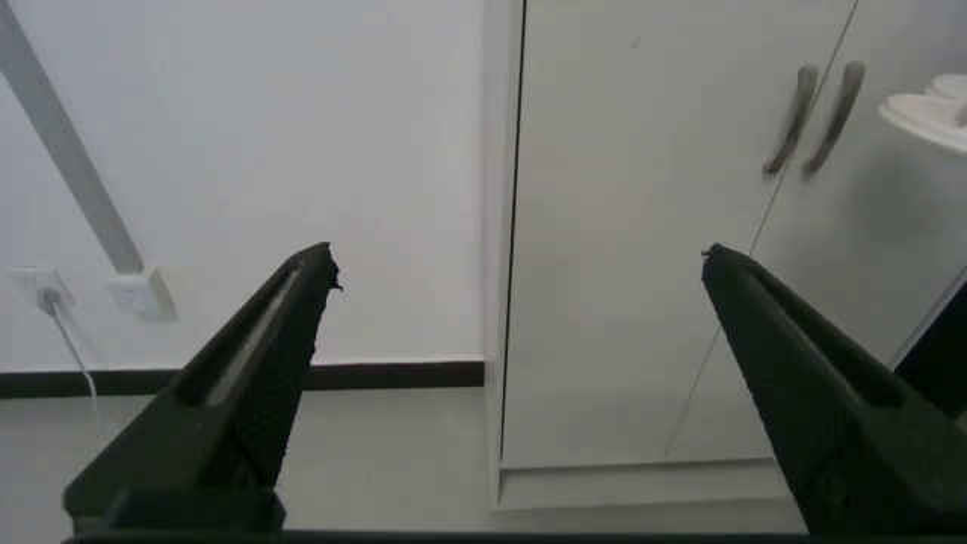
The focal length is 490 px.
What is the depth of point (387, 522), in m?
0.761
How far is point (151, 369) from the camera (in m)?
0.907
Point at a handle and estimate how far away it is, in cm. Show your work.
Location: (807, 73)
Edges: (773, 172), (813, 65)
Size in pixels = sqrt((813 - 773)^2 + (172 - 65)^2) = 114 px
True size: about 9.0 cm
Depth = focal length * true size / size in pixels = 490 * 9.0 / 114 = 38.7 cm
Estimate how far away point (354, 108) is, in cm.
65.8
